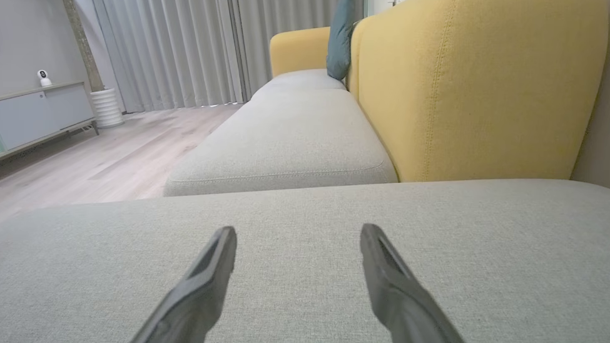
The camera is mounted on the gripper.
Prompt: Need depth of point column 287, row 196 from the camera. Use a full sentence.
Response: The distance between the lens and point column 287, row 196 is 19.3 inches.

Prompt: please estimate depth for point column 394, row 263
Use a full sentence.
Response: Point column 394, row 263 lies at roughly 3.4 inches from the camera.

Prompt: Point column 86, row 340 vs point column 22, row 252: is the first one farther from the camera? Reply YES or NO.
Response: NO

Prompt: How far is point column 184, row 90 from where the picture was taken? Use a full sentence.
Response: Point column 184, row 90 has a depth from the camera of 154.4 inches.

Prompt: What's the 3D distance point column 394, row 263 to point column 339, row 62? Use a full sentence.
Response: The distance separating point column 394, row 263 and point column 339, row 62 is roughly 75.8 inches.

